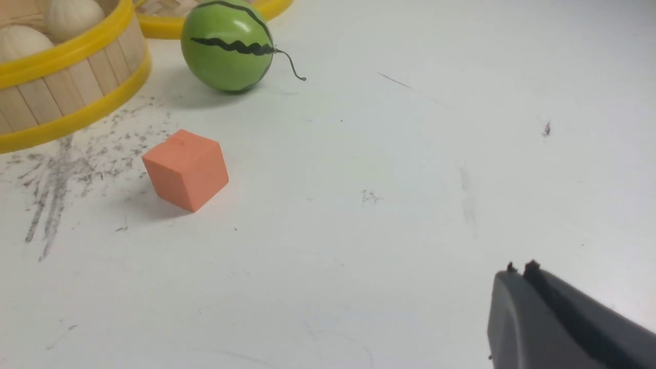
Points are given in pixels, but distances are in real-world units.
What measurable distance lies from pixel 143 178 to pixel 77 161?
64 millimetres

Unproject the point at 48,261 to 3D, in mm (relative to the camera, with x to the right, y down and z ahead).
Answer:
(-178, 42, 288)

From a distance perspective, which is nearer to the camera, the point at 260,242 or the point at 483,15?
the point at 260,242

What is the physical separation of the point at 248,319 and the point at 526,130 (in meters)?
0.25

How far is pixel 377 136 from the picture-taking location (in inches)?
14.22

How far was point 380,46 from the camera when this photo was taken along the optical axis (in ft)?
1.53

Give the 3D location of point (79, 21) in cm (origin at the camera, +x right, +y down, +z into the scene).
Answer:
(-23.8, -15.8, 43.0)

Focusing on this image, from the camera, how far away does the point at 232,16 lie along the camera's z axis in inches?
14.70

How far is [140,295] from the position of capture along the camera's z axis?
10.45 inches

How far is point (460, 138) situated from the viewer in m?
0.35

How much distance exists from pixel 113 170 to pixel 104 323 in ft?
0.45

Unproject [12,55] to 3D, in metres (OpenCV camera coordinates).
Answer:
(-0.265, -0.112, 0.377)

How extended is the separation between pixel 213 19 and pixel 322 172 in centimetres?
15.6

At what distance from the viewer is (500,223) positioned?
28.9 centimetres

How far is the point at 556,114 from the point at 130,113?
0.35 metres

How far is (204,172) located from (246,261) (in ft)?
0.23

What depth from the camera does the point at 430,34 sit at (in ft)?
1.58

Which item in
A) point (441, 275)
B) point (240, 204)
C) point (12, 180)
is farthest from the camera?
point (12, 180)

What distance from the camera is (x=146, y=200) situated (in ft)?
1.06

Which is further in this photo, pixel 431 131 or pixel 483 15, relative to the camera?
pixel 483 15

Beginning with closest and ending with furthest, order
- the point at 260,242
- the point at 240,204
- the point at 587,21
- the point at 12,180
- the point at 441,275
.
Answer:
the point at 441,275
the point at 260,242
the point at 240,204
the point at 12,180
the point at 587,21

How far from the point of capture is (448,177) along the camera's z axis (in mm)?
322

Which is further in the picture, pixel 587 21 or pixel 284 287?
pixel 587 21
